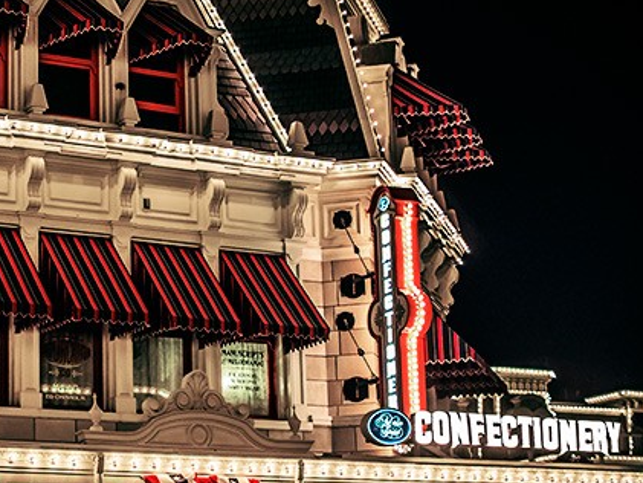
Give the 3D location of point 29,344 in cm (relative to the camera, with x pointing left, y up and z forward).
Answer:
(515, -183, 2994)

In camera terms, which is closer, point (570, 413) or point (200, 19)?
point (200, 19)

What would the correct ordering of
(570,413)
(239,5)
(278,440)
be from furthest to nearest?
(570,413) → (239,5) → (278,440)

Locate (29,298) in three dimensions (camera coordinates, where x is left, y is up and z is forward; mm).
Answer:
(4997, -983, 29019)

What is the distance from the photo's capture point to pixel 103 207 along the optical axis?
3149 centimetres

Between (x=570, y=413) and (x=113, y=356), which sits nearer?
(x=113, y=356)

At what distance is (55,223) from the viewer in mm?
30888

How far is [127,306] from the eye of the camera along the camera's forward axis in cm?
3005

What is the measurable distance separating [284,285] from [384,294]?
75.5 inches

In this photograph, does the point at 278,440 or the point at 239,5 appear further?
the point at 239,5

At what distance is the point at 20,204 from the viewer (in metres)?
30.6

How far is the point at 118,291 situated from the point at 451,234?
11.3 meters

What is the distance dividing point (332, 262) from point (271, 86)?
4.04 m

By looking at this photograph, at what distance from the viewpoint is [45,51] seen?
31.8 metres

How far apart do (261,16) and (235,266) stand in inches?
242

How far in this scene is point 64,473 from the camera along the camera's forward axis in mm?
27610

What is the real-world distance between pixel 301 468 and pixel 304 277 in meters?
5.11

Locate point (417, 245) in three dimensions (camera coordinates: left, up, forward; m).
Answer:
(-1.84, -0.07, 32.85)

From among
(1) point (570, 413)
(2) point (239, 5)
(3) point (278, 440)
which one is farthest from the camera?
(1) point (570, 413)

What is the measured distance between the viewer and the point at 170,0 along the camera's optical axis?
32803mm

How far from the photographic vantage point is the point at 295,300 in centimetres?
3229

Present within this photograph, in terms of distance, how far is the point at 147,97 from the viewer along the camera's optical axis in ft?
108

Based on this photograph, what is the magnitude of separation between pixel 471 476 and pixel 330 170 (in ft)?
21.6
